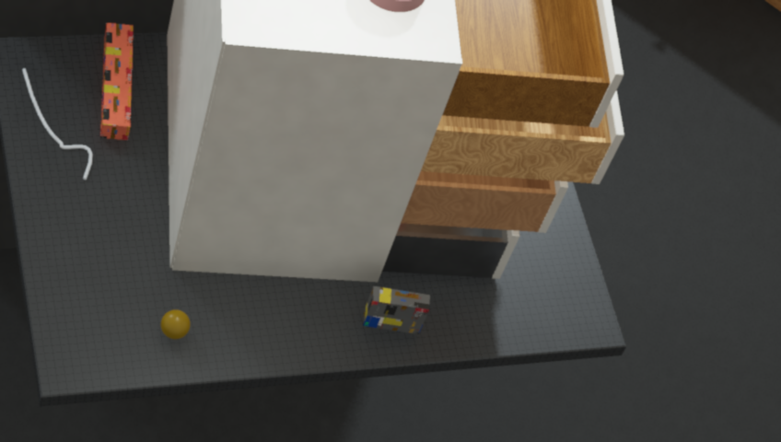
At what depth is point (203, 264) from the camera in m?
3.07

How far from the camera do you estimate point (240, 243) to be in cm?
302.7

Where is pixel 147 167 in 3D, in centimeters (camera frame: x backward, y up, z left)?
(-317.2, 8.4, 37.7)

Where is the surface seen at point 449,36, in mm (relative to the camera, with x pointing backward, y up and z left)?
(-2734, 247, -79)

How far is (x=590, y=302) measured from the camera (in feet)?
10.52

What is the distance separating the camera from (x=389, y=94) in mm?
2755

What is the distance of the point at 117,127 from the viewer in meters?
3.16

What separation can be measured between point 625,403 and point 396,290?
1101mm

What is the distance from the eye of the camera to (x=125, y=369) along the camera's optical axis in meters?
2.96

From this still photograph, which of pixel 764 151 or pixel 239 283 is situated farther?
pixel 764 151

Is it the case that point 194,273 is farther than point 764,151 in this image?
No

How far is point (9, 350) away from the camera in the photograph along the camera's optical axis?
3.79 metres

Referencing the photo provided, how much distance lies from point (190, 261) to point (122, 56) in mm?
389

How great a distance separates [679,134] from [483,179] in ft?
4.68

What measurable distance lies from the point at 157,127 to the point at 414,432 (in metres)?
0.95

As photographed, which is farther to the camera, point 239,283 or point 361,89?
point 239,283

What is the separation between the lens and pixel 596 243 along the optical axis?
13.883 ft

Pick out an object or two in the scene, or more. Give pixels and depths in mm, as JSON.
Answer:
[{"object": "box", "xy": [396, 309], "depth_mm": 3050}]
